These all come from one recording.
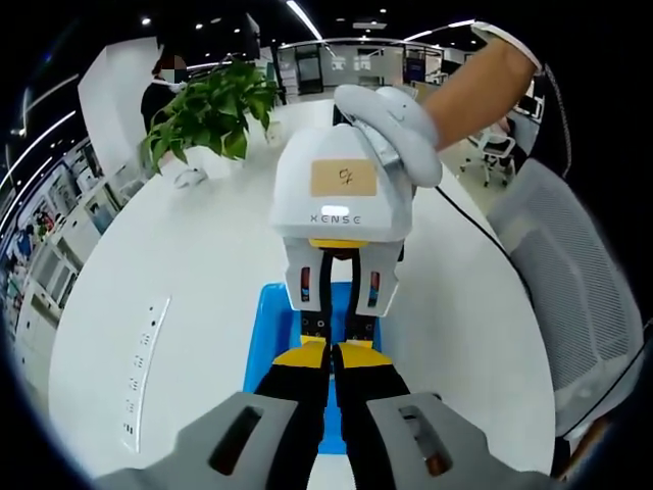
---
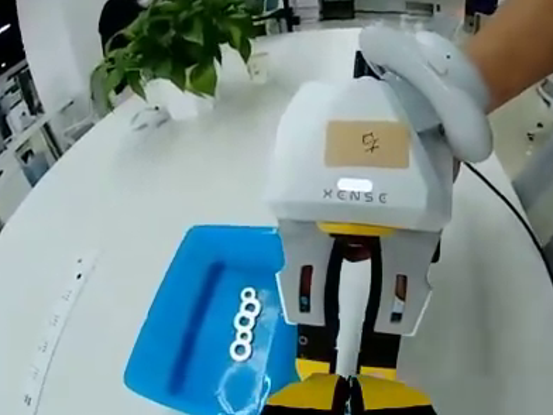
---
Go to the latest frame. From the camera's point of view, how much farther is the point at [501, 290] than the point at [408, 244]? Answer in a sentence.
My estimate is 7.6 cm.

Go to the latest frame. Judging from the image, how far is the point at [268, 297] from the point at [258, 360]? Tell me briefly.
Approximately 6.3 cm.

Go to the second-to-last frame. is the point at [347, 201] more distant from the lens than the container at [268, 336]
no

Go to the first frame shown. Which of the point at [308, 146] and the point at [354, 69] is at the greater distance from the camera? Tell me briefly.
The point at [354, 69], by depth.

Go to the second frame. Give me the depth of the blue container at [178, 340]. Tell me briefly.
24.8 cm.

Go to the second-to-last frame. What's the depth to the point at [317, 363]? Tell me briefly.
About 8.4 cm from the camera.

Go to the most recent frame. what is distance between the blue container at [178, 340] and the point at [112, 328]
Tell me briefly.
roughly 10.6 cm

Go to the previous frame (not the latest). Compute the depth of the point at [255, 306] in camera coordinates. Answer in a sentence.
It's roughly 26.7 cm from the lens.

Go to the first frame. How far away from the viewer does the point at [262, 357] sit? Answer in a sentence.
I'd estimate 19.0 cm.

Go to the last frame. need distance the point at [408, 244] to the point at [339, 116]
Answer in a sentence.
My estimate is 8.4 cm.

